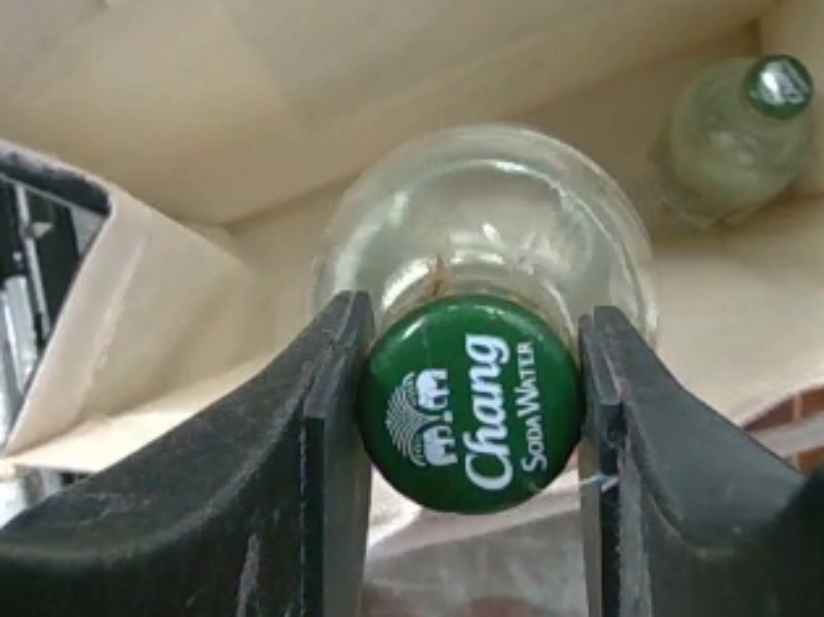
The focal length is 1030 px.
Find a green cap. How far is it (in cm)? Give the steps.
Location: (469, 403)
Edges: (469, 296), (469, 511)
Size in the image = 511 − 296 = 215 px
Actual size ≈ 2.5 cm
Distance from the camera = focal length × actual size / size in the image = 1030 × 2.5 / 215 = 12.0 cm
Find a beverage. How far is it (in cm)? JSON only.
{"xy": [731, 147], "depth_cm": 44.4}
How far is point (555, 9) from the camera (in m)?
0.467
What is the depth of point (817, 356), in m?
0.307
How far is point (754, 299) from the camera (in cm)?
40.0
